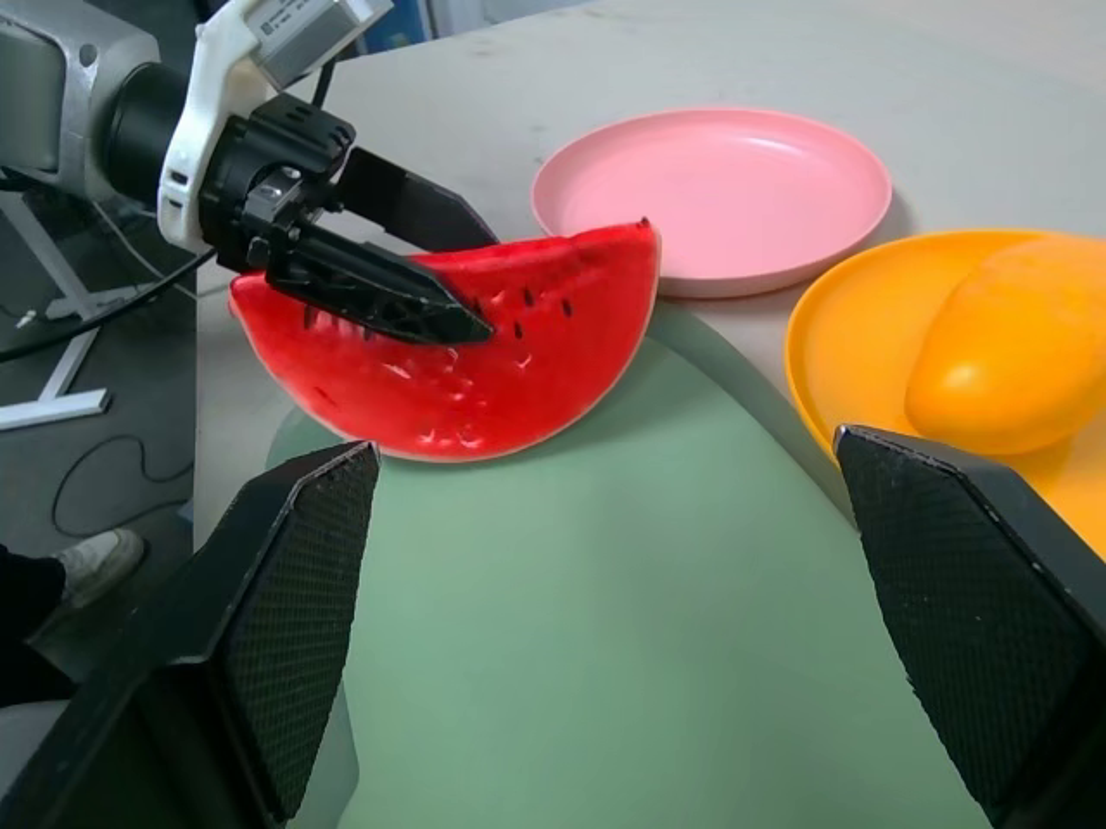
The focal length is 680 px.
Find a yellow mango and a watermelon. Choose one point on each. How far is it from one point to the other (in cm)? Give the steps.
Yellow mango: pixel (1008, 379), depth ≈ 20.7 cm
Watermelon: pixel (565, 303), depth ≈ 24.7 cm
Gap in the image plane ≈ 13.8 cm
Depth gap = 24.7 − 20.7 = 4.0 cm
Total distance = √(gap in the image plane² + depth gap²) = √(13.8² + 4.0²) = 14.4 cm
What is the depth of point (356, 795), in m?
0.19
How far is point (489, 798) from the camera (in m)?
0.19
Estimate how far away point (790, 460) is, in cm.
25.2
